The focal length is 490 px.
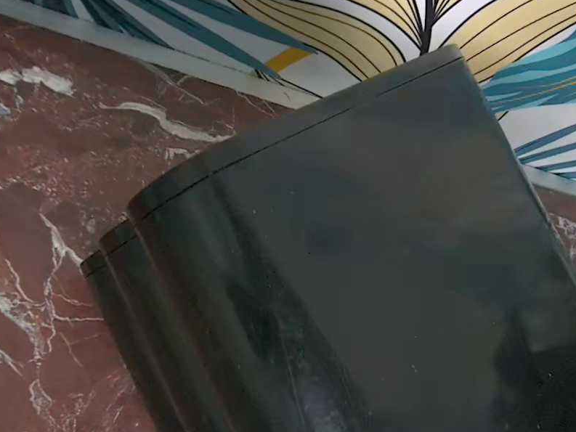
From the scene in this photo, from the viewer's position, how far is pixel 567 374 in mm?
229

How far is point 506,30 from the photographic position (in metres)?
0.398

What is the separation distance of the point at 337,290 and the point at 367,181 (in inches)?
1.76

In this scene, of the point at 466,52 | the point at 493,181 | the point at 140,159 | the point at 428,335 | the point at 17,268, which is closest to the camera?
the point at 428,335

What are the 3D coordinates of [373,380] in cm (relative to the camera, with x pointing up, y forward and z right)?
(-5.4, 17.7, 2.9)

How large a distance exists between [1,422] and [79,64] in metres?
0.220

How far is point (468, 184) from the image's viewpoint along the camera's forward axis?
0.229m

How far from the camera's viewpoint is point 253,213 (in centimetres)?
16.9

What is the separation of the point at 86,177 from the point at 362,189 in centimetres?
20.9

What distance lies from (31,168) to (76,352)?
0.113 meters

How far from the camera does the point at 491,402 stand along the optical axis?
0.660 feet

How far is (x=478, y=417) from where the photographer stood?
0.644ft

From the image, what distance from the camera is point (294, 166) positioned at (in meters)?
0.181

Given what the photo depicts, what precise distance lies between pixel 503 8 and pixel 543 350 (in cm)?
25.8

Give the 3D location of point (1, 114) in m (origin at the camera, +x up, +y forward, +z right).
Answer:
(0.062, 0.302, -0.186)

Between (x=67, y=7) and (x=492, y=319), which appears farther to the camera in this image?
(x=67, y=7)

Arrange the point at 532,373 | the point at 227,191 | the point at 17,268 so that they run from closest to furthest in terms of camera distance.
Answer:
the point at 227,191, the point at 532,373, the point at 17,268

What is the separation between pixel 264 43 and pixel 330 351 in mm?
291

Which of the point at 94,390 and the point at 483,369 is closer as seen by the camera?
the point at 483,369

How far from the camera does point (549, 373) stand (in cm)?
22.3

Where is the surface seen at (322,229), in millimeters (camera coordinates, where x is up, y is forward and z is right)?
(-4, 181, 12)

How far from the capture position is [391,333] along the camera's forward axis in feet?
0.608

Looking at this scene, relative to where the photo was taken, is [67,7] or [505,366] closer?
[505,366]
